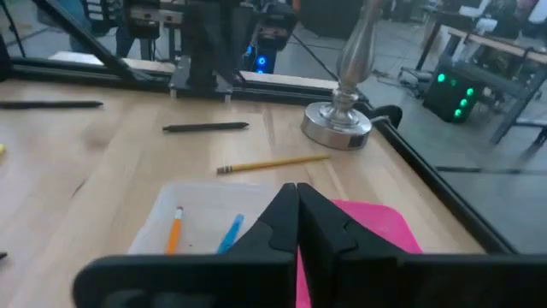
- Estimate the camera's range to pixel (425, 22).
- 388.4 cm.
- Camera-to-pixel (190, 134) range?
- 44.8 cm.
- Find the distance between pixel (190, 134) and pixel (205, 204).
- 16.6 cm.
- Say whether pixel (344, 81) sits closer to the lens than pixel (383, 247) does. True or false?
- False.
